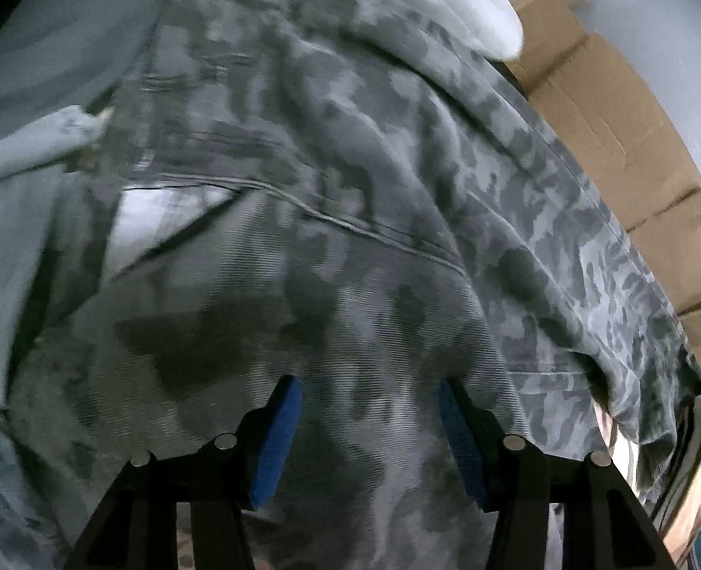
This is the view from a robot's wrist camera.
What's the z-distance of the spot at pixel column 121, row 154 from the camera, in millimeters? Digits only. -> 146
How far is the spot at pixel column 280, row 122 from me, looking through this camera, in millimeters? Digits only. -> 200
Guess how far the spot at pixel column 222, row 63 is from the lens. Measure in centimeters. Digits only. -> 19.2
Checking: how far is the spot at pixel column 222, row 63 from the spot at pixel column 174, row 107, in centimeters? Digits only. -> 5.9
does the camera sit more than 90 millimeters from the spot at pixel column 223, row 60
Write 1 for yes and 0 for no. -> 1
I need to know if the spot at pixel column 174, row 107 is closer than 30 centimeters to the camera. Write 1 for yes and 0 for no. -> 1
